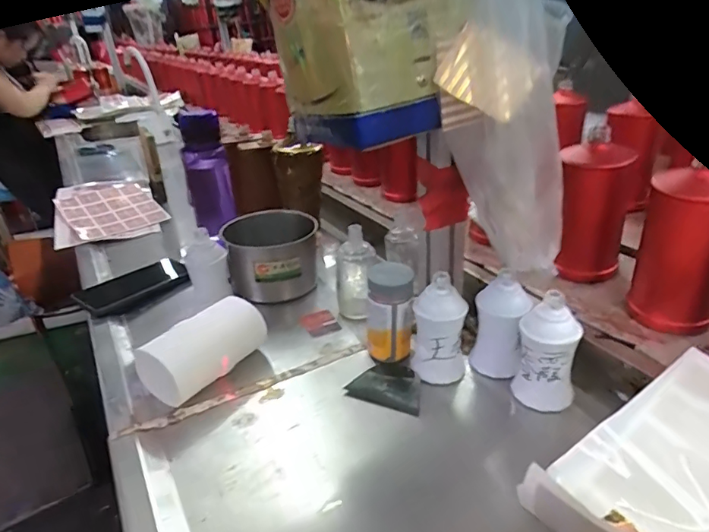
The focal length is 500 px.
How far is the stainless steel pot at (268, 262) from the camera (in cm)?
74.1
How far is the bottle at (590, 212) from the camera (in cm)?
62.9
